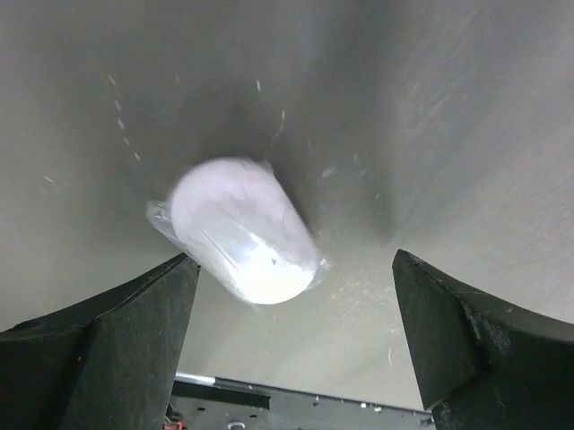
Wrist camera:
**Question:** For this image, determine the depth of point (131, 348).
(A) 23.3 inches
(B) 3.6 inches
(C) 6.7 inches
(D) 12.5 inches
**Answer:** (B) 3.6 inches

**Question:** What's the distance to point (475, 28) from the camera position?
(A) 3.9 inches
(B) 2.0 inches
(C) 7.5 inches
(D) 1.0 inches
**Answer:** (A) 3.9 inches

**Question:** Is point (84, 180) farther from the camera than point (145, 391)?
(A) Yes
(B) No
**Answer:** (A) Yes

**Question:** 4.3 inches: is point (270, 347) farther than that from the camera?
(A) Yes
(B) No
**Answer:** (A) Yes

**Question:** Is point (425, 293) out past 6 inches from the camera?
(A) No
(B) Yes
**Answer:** (A) No

